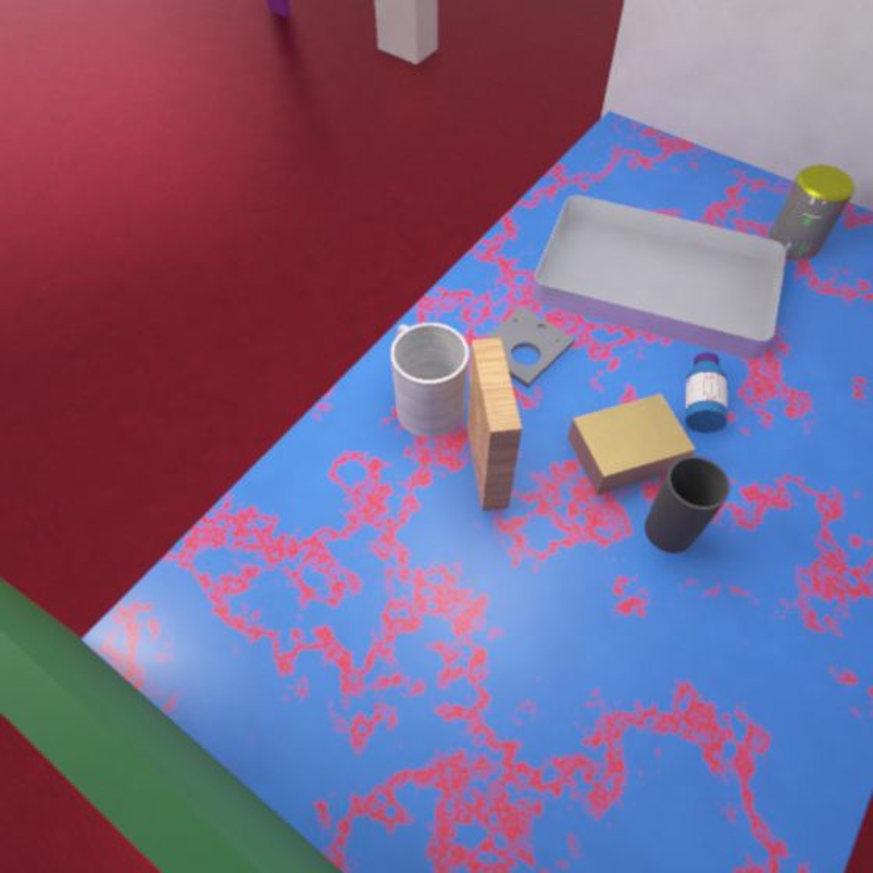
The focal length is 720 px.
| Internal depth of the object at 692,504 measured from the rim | 10.5 centimeters |
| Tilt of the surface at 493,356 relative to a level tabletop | 0 deg |
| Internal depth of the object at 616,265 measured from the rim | 3.5 centimeters |
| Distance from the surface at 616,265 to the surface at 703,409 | 29.0 centimeters |
